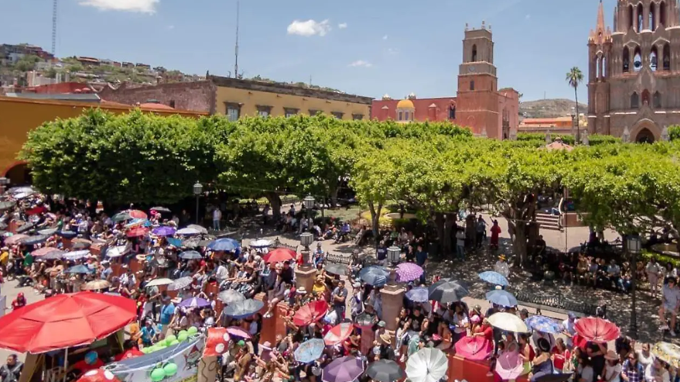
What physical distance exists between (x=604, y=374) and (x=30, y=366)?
9444 mm

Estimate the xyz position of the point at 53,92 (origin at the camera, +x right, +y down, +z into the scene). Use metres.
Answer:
(-30.25, -10.34, 55.44)

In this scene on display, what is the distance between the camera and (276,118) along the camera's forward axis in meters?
34.8

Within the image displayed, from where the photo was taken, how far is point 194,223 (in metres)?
31.5

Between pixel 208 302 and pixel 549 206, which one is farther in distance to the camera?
pixel 549 206

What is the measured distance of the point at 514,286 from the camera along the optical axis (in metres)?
19.3

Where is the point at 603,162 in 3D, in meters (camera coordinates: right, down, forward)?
(8.95, -0.96, 18.64)

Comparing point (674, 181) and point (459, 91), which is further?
point (459, 91)

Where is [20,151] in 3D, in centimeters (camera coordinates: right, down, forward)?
(-2237, -279, 3653)

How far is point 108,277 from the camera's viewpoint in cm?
1847

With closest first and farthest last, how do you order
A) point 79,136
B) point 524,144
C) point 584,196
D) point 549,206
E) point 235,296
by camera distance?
point 235,296 → point 584,196 → point 549,206 → point 79,136 → point 524,144

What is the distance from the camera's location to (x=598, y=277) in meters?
19.6

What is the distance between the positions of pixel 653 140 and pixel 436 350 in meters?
70.5

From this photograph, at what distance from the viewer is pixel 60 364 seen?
27.8 ft

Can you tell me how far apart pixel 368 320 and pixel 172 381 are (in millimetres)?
5223

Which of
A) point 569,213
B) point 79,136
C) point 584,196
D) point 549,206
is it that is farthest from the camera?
point 569,213

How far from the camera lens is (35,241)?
69.3ft

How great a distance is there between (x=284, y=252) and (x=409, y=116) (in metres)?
59.9

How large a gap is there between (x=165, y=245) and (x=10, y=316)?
1347 cm

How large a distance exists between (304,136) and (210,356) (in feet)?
70.4

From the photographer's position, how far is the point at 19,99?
120 ft

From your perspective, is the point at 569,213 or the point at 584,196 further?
the point at 569,213

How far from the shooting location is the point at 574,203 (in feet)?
68.1
